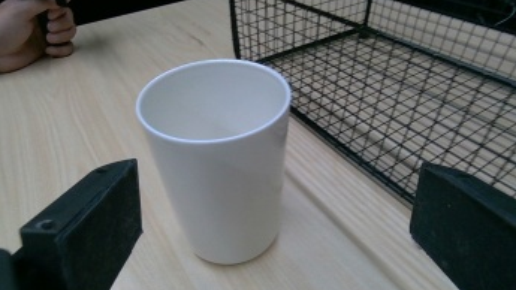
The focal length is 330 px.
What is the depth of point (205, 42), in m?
0.451
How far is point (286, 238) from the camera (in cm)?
21.1
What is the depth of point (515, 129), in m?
0.278
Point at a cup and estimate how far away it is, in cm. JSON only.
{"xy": [219, 157], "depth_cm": 13.4}
